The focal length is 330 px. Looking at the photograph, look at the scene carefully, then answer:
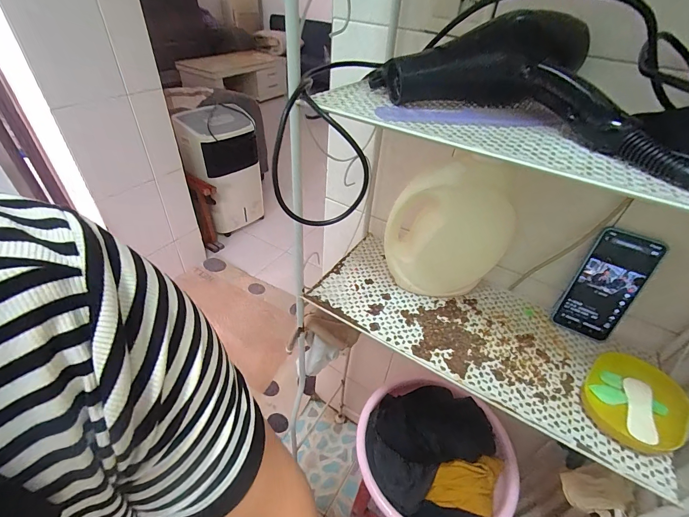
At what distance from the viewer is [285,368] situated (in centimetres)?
147.5

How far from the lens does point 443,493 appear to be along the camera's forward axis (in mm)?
666

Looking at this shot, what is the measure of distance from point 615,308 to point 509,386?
22.6 cm

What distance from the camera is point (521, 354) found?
507 mm

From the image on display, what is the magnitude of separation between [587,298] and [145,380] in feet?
2.03

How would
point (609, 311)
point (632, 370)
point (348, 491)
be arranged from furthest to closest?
point (348, 491)
point (609, 311)
point (632, 370)

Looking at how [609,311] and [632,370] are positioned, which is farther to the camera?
[609,311]

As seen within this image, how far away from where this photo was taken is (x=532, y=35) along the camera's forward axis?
0.38m

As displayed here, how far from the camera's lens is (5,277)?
11.3 centimetres

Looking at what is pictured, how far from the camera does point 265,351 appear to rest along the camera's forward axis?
153.7cm

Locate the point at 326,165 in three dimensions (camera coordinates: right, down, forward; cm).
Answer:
(-3.9, -19.9, 70.2)

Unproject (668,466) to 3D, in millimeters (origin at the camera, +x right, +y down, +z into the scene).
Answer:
(388, 248, 396)

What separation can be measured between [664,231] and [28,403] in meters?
0.70

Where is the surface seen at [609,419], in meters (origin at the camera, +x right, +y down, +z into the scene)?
(0.349, 0.213, 0.437)

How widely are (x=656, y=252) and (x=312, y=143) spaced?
57.5 cm

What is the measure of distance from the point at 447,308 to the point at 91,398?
521mm

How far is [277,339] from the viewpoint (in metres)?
1.57

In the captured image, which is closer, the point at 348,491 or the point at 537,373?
the point at 537,373

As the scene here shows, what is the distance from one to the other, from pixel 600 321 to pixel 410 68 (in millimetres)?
490

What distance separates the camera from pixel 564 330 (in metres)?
0.55

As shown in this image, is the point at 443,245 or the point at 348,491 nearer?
the point at 443,245

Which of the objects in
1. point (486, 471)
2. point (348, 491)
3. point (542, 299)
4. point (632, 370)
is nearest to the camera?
point (632, 370)

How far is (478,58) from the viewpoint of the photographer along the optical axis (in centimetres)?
38.1
